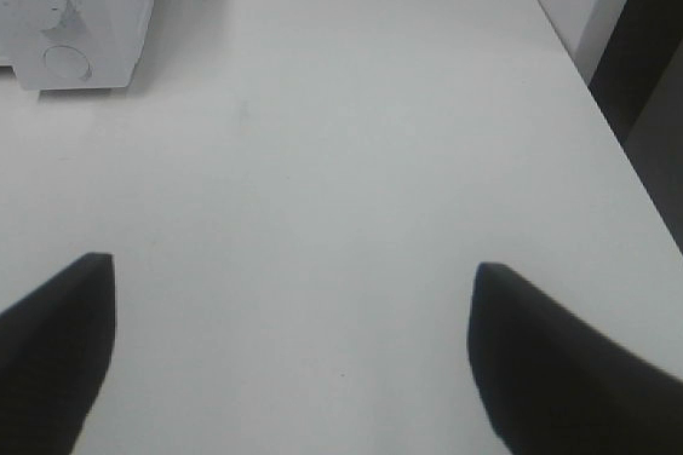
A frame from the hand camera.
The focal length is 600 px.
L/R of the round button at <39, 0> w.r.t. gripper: left
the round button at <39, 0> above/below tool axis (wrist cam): up 10 mm
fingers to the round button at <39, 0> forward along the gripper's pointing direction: 354 mm
